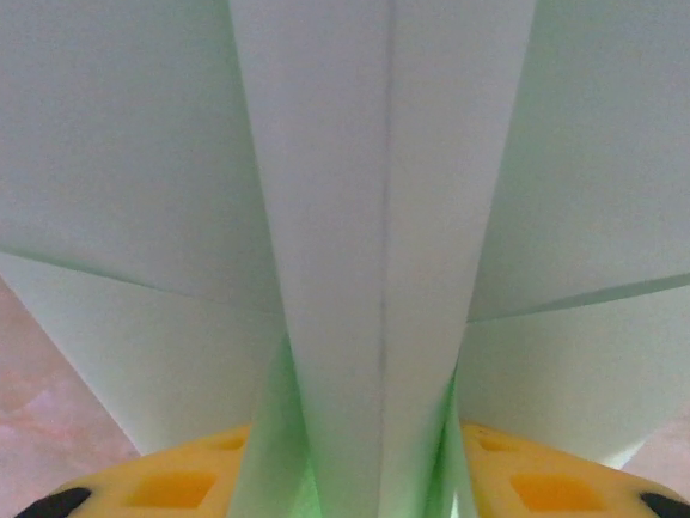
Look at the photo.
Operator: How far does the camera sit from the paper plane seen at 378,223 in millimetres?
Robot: Roughly 71 millimeters
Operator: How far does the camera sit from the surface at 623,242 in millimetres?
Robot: Roughly 84 millimeters
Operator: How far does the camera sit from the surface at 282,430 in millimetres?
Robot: Roughly 83 millimeters
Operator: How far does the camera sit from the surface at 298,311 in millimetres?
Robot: Roughly 79 millimeters
